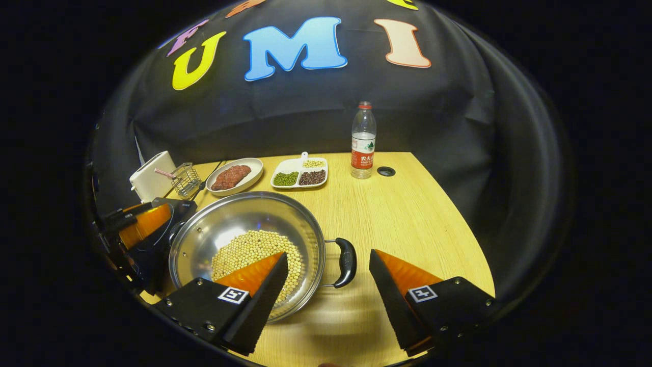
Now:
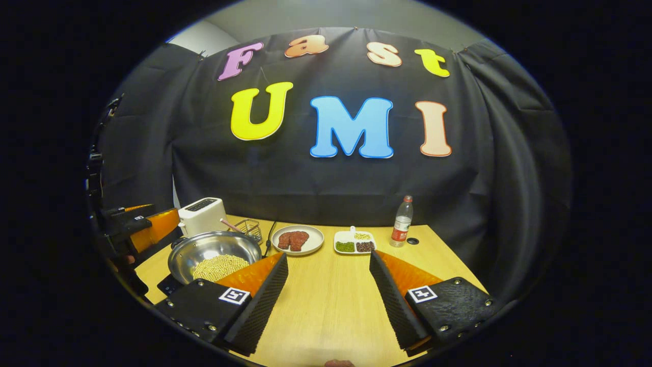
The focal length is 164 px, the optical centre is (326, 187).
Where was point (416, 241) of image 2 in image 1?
[392, 173]
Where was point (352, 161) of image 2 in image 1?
[295, 76]
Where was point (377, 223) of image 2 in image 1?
[337, 146]
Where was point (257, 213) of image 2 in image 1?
[204, 156]
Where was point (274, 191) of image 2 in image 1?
[216, 129]
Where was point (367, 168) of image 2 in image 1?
[315, 81]
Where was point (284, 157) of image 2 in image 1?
[220, 90]
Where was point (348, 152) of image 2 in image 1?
[288, 67]
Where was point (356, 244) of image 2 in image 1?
[302, 175]
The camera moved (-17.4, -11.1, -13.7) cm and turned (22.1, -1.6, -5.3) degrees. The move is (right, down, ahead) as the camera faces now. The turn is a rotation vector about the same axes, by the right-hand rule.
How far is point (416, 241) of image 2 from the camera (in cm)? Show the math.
Match in image 1: (392, 173)
Lens distortion: too large to triangulate
Estimated depth ≈ 57.9 cm
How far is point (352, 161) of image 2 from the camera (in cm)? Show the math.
Match in image 1: (295, 76)
Lens distortion: too large to triangulate
Estimated depth ≈ 66.8 cm
